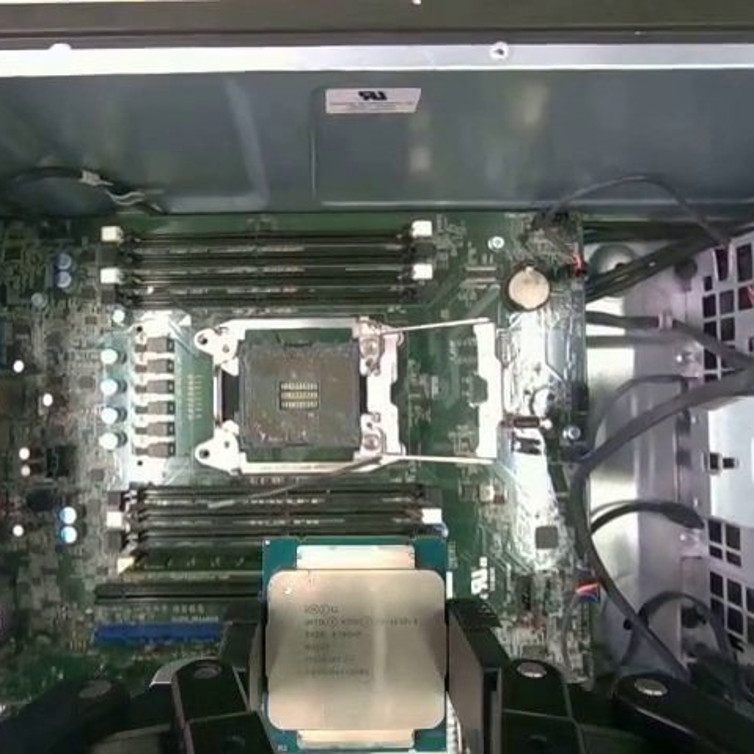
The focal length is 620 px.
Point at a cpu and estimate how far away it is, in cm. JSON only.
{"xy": [355, 651], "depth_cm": 14.4}
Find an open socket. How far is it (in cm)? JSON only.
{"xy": [307, 395], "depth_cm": 30.6}
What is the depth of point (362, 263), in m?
0.31
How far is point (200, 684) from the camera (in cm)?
10.2
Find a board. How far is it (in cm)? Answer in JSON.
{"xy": [454, 354], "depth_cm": 31.0}
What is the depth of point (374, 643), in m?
0.14
